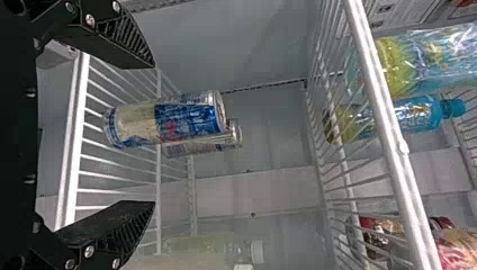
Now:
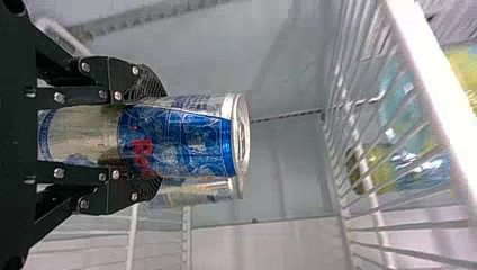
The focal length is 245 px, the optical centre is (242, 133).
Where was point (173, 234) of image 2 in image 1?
[182, 181]
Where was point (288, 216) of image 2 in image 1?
[276, 166]
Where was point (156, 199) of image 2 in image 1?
[175, 148]
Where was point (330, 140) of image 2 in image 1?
[310, 103]
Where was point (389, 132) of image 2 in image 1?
[348, 91]
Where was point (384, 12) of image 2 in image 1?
[345, 13]
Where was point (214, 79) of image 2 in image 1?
[218, 51]
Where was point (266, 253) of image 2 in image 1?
[258, 195]
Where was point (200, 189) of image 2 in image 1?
[210, 140]
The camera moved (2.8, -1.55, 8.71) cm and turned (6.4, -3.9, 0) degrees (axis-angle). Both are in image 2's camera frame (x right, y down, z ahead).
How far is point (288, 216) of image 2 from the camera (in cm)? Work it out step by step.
Same point in image 1: (276, 166)
Lens distortion: small
With the camera's turn undone = (276, 166) rotated by (-6.4, 3.9, 0) degrees = (294, 195)
Disparity in y = 195 - 216 = -21 px
Pixels from centre = 195 - 133 = 62 px
Depth = (focal length * move down - pixels from centre * move ahead) / disparity = (245 * (-1.55) - 62 * 8.71) / (-21) = (-379.75 - 540.02) / (-21) = -919.77 / (-21) = 43.8 cm
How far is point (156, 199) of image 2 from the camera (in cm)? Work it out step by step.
Same point in image 1: (175, 148)
Lens distortion: small
With the camera's turn undone = (175, 148) rotated by (-6.4, 3.9, 0) degrees = (192, 175)
Disparity in x = 192 - 156 = 36 px
Pixels from centre = 192 - 242 = -50 px
Depth = (focal length * move right - pixels from centre * move ahead) / disparity = (245 * 2.8 - (-50) * 8.71) / 36 = (686 - (-435.5)) / 36 = 1121.5 / 36 = 31.2 cm
